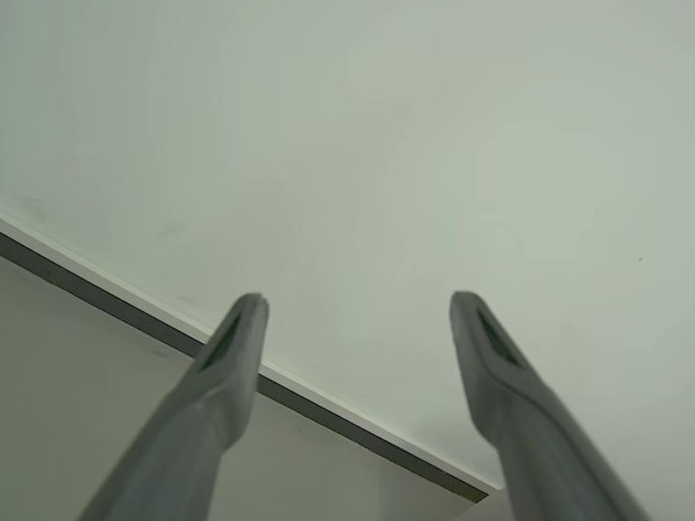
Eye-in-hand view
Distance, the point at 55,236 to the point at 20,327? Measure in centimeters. Roughly 14.0 cm in a straight line.
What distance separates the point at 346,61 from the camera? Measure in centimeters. Estimated at 56.3 cm.
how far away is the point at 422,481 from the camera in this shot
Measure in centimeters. I'd say 91.5 cm.
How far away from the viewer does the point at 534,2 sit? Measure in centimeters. Approximately 53.3 cm.
